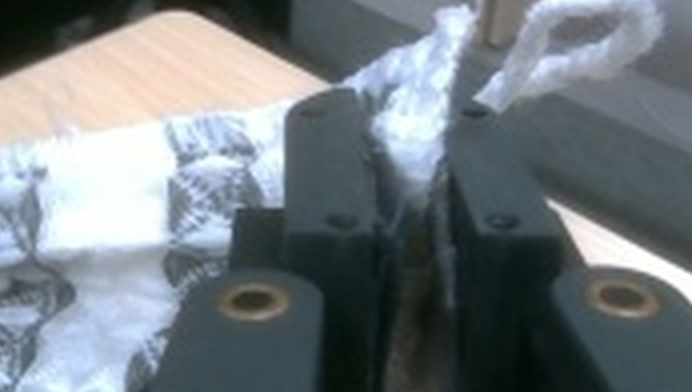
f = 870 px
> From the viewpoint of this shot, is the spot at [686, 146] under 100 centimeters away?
No.
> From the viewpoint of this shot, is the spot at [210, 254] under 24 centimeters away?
Yes.
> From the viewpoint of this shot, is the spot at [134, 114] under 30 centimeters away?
No.
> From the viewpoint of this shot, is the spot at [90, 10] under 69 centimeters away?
No.
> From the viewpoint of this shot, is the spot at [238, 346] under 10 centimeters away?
Yes.
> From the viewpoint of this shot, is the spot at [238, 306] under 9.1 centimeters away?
Yes.
